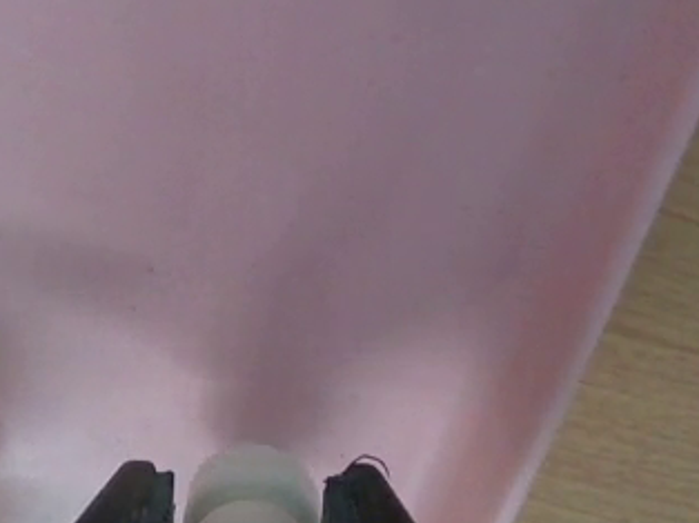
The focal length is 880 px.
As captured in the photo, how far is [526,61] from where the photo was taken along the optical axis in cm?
10.9

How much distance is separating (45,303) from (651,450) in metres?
0.09

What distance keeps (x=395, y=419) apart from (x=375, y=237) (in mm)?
26

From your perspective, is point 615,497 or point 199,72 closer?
point 199,72

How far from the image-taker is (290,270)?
112 mm

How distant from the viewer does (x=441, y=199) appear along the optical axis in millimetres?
113

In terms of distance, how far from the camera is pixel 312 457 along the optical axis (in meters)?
0.12

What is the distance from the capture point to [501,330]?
119 millimetres

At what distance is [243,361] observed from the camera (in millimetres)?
115

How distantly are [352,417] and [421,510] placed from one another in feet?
0.06

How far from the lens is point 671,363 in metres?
0.13

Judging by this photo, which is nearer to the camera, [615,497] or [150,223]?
[150,223]

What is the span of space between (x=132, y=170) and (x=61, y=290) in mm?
18

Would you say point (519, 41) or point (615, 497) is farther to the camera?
point (615, 497)

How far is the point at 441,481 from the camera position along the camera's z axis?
12.3cm

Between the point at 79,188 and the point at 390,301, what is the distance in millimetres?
42

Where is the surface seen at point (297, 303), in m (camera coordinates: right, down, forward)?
(-0.007, 0.005, 0.113)

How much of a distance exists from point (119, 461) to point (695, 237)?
83 mm

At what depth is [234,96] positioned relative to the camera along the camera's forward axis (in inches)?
4.10

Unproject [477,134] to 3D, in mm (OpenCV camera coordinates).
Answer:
(16, -16, 111)

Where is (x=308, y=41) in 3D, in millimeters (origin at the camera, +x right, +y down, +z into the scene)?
(-5, -27, 104)
